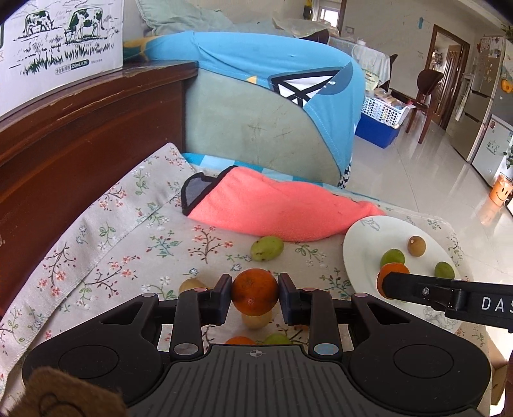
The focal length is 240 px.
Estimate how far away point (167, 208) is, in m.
0.316
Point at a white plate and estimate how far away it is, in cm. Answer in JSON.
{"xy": [371, 236], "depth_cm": 30.3}
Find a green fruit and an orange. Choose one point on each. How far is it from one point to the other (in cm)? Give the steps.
Green fruit: pixel (268, 248), depth ~ 25.6 cm
Orange: pixel (255, 287), depth ~ 13.2 cm
Difference across the image ~ 1.5 cm
Depth difference = 25.6 - 13.2 = 12.4 cm
Distance = sqrt(difference across the image**2 + depth difference**2) = sqrt(1.5**2 + 12.4**2) = 12.5 cm
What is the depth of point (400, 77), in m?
3.176
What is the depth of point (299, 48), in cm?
30.1
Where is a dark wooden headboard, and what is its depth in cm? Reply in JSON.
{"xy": [64, 148], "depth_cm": 18.9}
